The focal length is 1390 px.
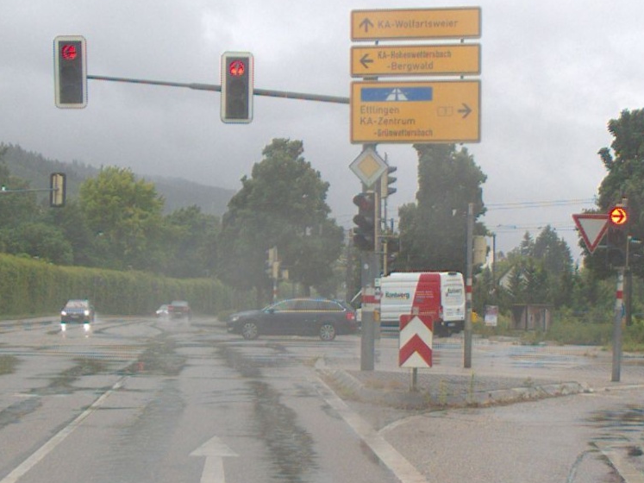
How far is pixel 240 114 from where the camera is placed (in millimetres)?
28020

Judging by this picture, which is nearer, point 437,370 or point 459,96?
point 437,370

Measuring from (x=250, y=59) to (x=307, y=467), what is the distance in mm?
9976

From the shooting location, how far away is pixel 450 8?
28.0 metres

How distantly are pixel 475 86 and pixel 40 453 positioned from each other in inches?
653

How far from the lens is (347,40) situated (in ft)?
92.1

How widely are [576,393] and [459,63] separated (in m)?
7.22

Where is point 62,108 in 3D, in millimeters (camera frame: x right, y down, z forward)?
(-5184, -2538, 27730)

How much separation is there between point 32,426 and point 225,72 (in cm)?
1347

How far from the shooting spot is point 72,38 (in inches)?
1087

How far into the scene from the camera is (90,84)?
2781 centimetres

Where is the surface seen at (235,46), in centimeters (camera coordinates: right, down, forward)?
(-173, -370, 2784)

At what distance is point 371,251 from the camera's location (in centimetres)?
2086

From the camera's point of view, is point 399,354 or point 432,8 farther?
point 432,8

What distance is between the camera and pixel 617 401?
2208 cm

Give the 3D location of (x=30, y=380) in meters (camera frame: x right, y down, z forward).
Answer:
(-4.89, 2.23, 23.10)

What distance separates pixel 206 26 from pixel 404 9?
13.1 ft

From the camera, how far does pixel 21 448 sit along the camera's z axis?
13.3 metres

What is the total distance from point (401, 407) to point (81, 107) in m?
10.5

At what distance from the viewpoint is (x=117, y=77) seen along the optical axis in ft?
92.0

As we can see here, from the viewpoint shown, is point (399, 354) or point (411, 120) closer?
point (399, 354)
